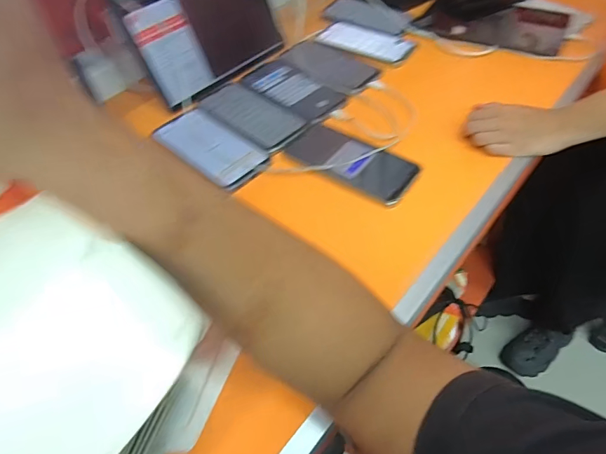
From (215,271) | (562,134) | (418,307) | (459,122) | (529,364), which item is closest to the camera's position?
(215,271)

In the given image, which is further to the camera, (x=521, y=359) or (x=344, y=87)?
(x=521, y=359)

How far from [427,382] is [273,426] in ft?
0.48

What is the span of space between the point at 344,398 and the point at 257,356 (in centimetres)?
7.0

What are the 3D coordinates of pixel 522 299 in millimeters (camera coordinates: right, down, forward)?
(634, 209, 1145)

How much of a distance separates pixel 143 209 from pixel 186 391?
0.738ft

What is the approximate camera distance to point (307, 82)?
64.1 cm

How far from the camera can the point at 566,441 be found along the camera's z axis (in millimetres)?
209

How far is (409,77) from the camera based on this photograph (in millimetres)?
631

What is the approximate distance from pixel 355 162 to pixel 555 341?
36.82 inches

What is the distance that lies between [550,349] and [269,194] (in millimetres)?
1008

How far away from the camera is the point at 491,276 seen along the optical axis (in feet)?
3.66

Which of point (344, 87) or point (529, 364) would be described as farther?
point (529, 364)

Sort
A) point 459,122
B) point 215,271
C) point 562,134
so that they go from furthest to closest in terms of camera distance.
point 459,122 → point 562,134 → point 215,271

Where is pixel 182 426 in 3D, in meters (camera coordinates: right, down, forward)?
(-0.098, 0.164, 0.353)

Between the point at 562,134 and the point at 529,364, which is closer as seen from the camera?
the point at 562,134

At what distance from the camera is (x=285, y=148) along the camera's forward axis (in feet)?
1.81

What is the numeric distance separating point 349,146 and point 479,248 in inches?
28.94

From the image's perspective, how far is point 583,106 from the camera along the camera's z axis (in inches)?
18.37

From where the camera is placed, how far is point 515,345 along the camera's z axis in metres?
1.14

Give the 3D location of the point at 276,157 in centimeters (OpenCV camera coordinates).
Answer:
(-3.3, -9.1, 54.4)

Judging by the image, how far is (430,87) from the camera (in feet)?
1.99

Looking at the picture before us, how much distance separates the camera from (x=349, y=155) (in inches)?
20.86
